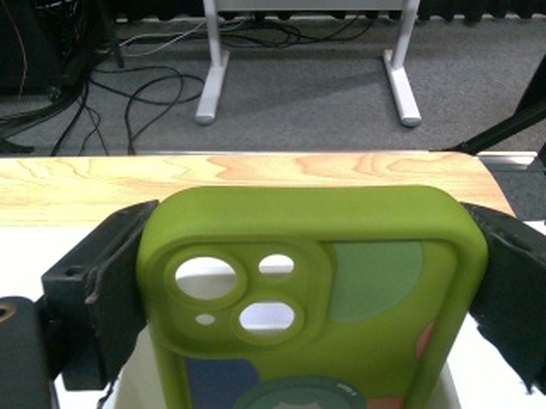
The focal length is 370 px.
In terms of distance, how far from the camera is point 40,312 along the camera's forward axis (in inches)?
2.50

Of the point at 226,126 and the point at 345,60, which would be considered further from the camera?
the point at 345,60

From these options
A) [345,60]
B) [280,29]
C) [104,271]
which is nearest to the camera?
[104,271]

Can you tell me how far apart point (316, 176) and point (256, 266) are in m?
0.250

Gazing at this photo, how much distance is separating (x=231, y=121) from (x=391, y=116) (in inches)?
23.96

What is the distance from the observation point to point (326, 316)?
3.24 inches

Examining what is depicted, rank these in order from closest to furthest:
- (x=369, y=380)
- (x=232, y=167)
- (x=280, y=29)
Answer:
1. (x=369, y=380)
2. (x=232, y=167)
3. (x=280, y=29)

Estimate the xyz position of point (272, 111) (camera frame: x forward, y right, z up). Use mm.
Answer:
(1437, -3, 361)

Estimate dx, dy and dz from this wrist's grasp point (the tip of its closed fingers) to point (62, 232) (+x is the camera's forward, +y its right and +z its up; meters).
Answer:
(0.150, -0.158, -0.014)

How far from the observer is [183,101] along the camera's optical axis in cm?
148.0

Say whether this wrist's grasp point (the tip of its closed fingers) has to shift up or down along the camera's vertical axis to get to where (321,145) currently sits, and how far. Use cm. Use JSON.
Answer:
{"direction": "up", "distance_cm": 21.6}

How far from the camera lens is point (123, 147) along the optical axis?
132.6cm

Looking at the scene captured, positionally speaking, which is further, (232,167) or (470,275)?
(232,167)

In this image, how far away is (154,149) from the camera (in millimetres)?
1318

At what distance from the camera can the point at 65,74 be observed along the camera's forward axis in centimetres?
141.2

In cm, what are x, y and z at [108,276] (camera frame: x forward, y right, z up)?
(6.7, -3.0, -1.3)

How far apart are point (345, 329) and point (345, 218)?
28 mm

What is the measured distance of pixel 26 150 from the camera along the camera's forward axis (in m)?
1.291

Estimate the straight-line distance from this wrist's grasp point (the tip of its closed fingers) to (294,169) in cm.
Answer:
21.9

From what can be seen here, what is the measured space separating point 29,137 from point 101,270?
1.579 m

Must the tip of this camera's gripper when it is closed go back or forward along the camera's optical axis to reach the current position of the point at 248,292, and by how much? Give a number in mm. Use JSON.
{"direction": "back", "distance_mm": 34}

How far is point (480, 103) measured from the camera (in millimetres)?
1459

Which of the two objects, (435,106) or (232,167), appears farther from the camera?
(435,106)

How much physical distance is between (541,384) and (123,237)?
0.086m

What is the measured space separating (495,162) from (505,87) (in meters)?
0.493

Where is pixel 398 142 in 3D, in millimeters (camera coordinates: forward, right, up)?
(1331, 448, 223)

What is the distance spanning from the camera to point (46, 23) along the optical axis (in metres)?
1.329
